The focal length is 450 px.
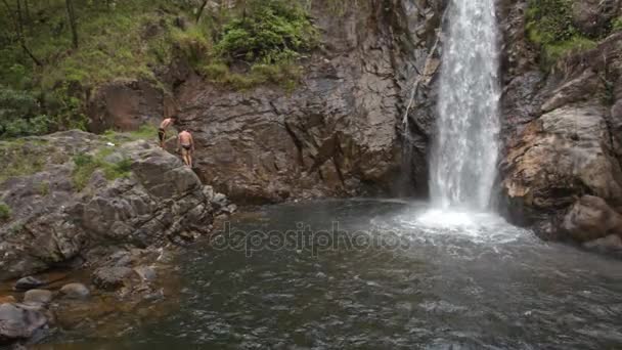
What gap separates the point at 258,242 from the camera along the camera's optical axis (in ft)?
38.0

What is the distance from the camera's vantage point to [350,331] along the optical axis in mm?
7008

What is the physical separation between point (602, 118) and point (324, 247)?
7.57 meters

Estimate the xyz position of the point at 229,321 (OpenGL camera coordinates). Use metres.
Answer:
(-1.35, -2.44, -7.45)

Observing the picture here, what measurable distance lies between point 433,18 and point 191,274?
1377cm

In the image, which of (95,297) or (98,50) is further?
(98,50)

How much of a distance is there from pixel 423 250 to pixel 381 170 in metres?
6.30

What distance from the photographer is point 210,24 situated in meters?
18.5

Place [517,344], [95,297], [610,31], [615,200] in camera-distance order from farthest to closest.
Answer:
[610,31] → [615,200] → [95,297] → [517,344]

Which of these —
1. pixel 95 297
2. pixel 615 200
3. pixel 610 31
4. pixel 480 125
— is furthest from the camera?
pixel 480 125

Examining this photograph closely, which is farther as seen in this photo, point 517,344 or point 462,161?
point 462,161

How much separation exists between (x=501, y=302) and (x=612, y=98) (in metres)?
6.91

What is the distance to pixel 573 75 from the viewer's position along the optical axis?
1260 centimetres

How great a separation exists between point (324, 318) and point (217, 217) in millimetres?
7095

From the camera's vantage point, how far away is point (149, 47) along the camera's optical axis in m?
16.7

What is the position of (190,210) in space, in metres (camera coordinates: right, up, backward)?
(-3.31, -0.97, -12.33)

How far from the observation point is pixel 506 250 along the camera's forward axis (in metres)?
10.3

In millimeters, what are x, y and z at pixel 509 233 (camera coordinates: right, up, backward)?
(5101, -1508, -11469)

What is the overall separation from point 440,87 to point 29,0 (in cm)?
1668

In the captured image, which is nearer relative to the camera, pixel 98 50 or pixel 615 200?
pixel 615 200

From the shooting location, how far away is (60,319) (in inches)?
297

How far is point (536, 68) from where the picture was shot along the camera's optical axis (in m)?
14.5

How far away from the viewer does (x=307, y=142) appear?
1669 centimetres
